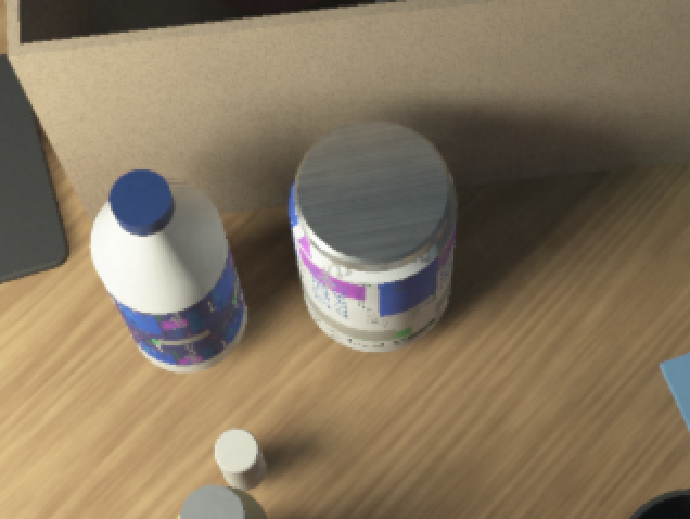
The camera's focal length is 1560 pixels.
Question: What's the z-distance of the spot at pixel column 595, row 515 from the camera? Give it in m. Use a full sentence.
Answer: In this image, the depth of the spot at pixel column 595, row 515 is roughly 0.866 m.

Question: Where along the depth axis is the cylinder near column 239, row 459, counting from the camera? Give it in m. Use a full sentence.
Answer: The cylinder near column 239, row 459 lies at roughly 0.834 m from the camera.

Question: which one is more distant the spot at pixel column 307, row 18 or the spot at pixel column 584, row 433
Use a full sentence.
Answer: Between the spot at pixel column 584, row 433 and the spot at pixel column 307, row 18, the one that lies farther from the camera is the spot at pixel column 584, row 433.

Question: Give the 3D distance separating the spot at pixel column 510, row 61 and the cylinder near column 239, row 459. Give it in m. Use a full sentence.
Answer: The distance separating the spot at pixel column 510, row 61 and the cylinder near column 239, row 459 is roughly 0.254 m.

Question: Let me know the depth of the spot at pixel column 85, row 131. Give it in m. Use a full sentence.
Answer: From the viewpoint of this photo, the spot at pixel column 85, row 131 is 0.813 m away.

